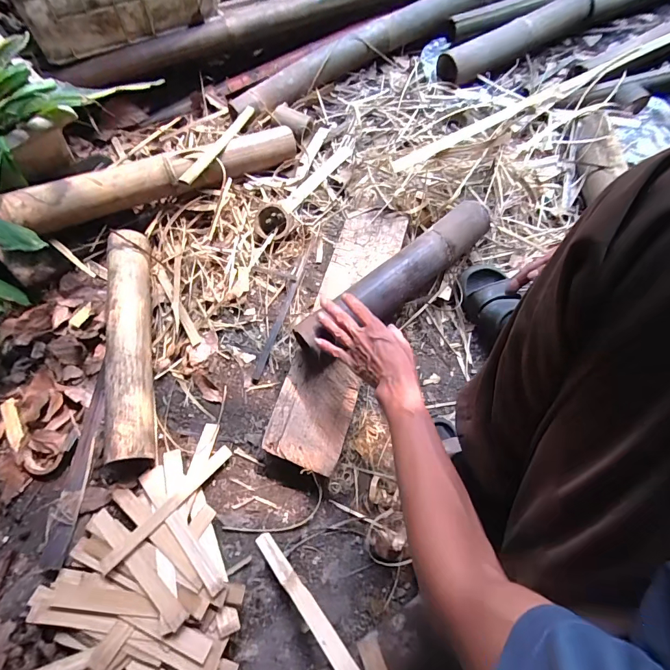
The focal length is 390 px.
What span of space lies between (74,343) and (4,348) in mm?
141

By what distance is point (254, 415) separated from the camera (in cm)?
67.3

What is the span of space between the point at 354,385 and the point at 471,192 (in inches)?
18.31

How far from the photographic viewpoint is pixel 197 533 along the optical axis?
1.893ft

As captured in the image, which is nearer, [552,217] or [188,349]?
[188,349]

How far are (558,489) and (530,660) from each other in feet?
0.40

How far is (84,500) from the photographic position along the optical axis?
620 millimetres

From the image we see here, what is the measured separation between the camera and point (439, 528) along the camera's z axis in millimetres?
346

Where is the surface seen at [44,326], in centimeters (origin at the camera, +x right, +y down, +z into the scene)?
(-56.8, -1.6, 76.9)

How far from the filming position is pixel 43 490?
662 millimetres

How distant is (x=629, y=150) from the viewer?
87.3 centimetres

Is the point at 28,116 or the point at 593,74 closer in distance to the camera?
the point at 28,116

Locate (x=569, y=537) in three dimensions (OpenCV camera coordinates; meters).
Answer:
(0.172, 0.149, 0.288)

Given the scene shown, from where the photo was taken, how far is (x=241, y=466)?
0.64 metres

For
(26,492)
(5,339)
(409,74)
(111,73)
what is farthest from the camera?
(409,74)

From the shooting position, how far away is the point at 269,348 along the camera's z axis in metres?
0.72

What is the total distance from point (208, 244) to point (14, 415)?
18.20 inches

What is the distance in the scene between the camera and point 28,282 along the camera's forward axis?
73.6 cm

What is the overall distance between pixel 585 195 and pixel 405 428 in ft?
2.37

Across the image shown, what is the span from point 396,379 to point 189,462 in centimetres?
39.2

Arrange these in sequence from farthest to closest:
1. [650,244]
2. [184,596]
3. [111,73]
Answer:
[111,73], [184,596], [650,244]

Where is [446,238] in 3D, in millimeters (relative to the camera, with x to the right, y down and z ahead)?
(193, -167, 682)

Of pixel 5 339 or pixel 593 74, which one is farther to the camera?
pixel 593 74
